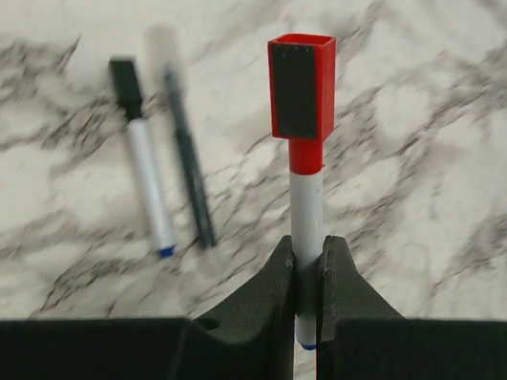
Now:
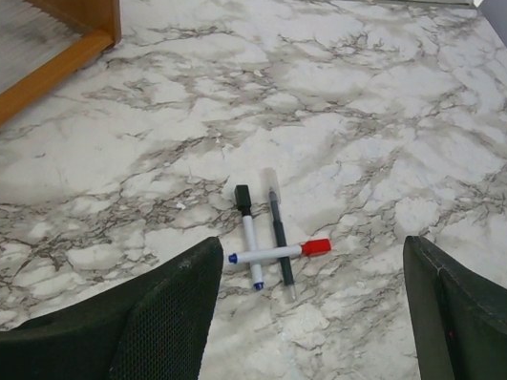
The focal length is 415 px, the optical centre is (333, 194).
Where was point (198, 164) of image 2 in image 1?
[2, 7]
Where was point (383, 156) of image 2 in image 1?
[358, 12]
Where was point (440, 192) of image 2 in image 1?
[435, 76]
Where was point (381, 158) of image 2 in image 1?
[355, 17]
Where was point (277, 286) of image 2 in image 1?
[189, 250]
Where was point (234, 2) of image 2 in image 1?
out of view
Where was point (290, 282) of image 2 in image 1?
[209, 241]
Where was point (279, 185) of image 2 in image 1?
[185, 60]
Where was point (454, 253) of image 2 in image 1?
[450, 169]
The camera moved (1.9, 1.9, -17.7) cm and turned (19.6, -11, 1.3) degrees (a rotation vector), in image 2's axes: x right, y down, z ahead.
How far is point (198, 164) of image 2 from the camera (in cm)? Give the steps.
In image 1: (2, 7)
Lens distortion: small
Corrected for the turn = (2, 7) rotated by (-19.6, 11, -1.3) degrees = (133, 177)
Parallax in x = 133 - 198 = -65 px
Pixels from centre = 133 - 333 = -200 px
Depth = (focal length * move right - pixels from centre * move ahead) / parallax = (415 * 1.9 - (-200) * (-17.7)) / (-65) = (788.5 - 3540) / (-65) = -2751.5 / (-65) = 42.3 cm
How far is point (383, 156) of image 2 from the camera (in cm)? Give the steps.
In image 1: (358, 12)
Lens distortion: small
Corrected for the turn = (358, 12) rotated by (-19.6, 11, -1.3) degrees = (433, 161)
Parallax in x = 433 - 383 = 50 px
Pixels from centre = 433 - 333 = 100 px
Depth = (focal length * move right - pixels from centre * move ahead) / parallax = (415 * 1.9 - 100 * (-17.7)) / 50 = (788.5 - (-1770)) / 50 = 2558.5 / 50 = 51.2 cm
